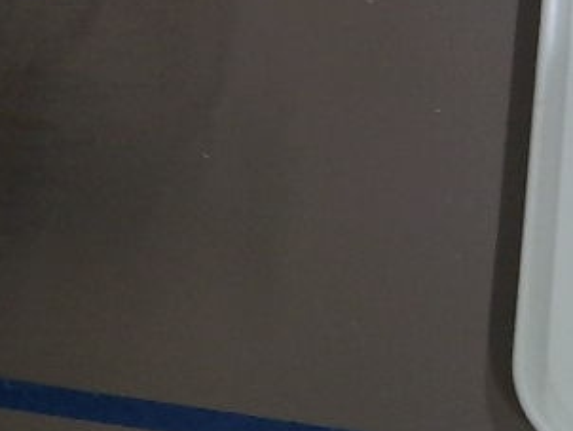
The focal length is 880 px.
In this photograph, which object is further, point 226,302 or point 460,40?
point 460,40

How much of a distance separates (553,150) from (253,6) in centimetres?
13.3

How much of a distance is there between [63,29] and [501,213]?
0.183m

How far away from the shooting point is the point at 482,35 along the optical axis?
0.353 metres

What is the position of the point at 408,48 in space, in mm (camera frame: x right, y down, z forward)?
(49, -67, 352)

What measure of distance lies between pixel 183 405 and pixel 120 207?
7.5 centimetres

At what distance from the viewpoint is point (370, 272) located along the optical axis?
328 millimetres

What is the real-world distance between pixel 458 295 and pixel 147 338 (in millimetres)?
113

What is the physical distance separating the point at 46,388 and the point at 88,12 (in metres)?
0.143

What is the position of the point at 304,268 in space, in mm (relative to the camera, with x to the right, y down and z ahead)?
(7, 20, 328)

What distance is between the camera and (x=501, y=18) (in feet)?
1.165

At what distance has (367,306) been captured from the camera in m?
0.324

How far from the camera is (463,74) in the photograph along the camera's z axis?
0.348 meters

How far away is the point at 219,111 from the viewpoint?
0.344 metres

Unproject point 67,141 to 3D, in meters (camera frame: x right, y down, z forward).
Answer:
(-0.080, -0.028, 0.341)

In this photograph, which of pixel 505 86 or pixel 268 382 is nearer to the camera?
pixel 268 382

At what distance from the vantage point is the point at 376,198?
0.335m

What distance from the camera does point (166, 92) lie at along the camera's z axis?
1.136ft

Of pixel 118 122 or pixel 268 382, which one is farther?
pixel 118 122

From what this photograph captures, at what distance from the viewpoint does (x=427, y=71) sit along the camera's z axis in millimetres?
349

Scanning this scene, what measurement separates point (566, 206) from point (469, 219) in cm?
3.9
